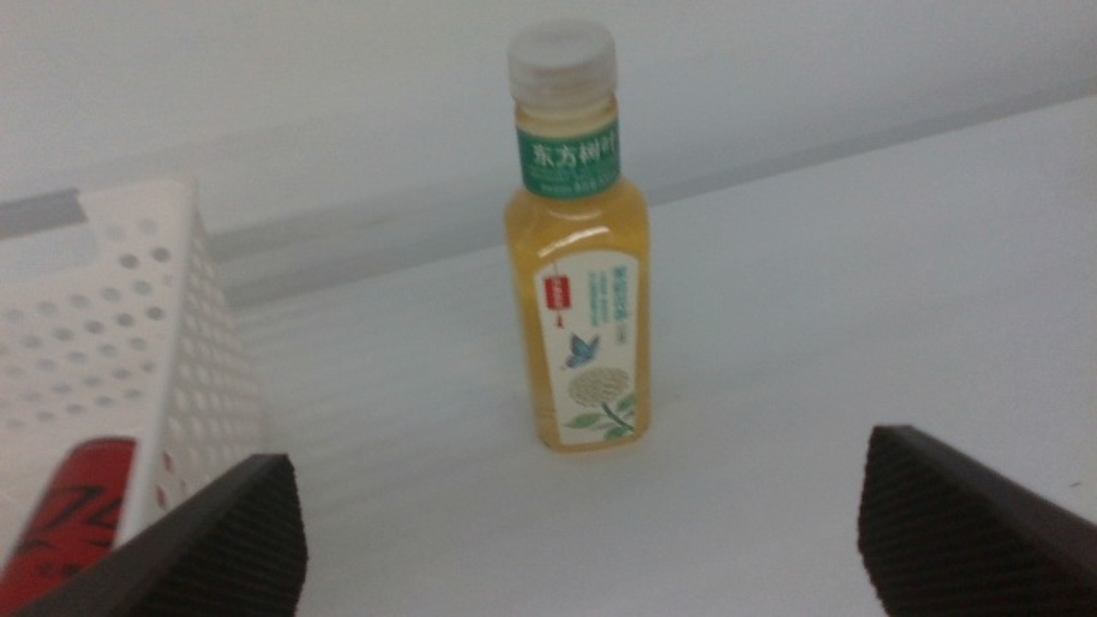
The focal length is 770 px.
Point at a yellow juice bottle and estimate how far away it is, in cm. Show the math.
Location: (576, 213)
Edge pixels: (507, 242), (647, 227)
Span in the image = √((647 − 507)² + (242 − 227)²) = 141 px
Actual span ≈ 5.8 cm
Distance from the camera = focal length × actual span / span in the image = 770 × 5.8 / 141 = 31.7 cm
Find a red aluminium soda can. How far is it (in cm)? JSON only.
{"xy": [65, 540], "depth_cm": 28.3}
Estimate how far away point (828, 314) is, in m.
0.459
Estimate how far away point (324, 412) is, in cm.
43.7
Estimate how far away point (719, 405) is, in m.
0.411
